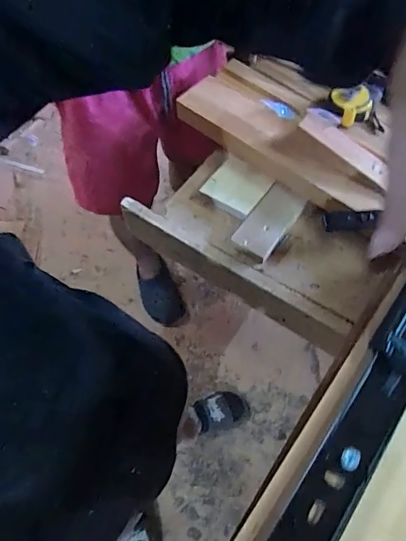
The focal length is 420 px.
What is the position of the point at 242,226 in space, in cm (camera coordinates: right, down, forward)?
(5.7, -6.1, 56.7)

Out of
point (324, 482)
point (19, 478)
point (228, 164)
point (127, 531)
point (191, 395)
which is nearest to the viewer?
point (324, 482)

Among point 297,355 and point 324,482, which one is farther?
point 297,355

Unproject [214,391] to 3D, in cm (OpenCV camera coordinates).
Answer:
(4.0, 34.7, 120.6)

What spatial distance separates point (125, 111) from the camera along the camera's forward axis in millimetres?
780

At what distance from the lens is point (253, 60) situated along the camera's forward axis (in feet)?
2.173

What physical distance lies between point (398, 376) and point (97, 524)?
334 mm

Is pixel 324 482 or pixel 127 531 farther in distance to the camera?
pixel 127 531

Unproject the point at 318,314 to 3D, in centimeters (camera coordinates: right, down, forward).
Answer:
(14.4, 5.4, 50.4)

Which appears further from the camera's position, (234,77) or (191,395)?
(191,395)

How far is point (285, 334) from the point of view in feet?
4.112

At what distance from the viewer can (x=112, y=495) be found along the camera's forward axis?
0.397m

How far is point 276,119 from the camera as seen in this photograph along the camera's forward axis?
1.931 feet

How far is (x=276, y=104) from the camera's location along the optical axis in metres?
0.606

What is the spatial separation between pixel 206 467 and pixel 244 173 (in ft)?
2.781

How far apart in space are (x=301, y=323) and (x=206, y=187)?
0.236 metres

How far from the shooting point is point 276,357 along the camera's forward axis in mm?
1271

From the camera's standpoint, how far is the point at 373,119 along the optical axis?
0.583 meters

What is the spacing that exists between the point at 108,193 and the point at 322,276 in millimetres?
523

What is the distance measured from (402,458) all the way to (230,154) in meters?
0.522

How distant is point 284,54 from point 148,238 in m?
0.376

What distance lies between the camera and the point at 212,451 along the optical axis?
113.5cm

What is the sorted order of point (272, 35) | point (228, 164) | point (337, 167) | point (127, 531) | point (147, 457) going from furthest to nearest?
point (127, 531)
point (228, 164)
point (337, 167)
point (147, 457)
point (272, 35)
